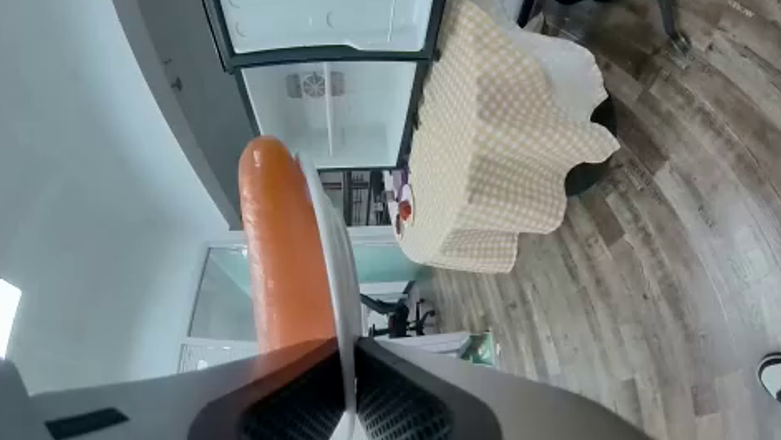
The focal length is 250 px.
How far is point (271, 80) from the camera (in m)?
0.62
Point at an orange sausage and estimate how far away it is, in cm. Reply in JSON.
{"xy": [289, 273], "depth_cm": 10.7}
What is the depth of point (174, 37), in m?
2.04
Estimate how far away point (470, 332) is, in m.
1.70
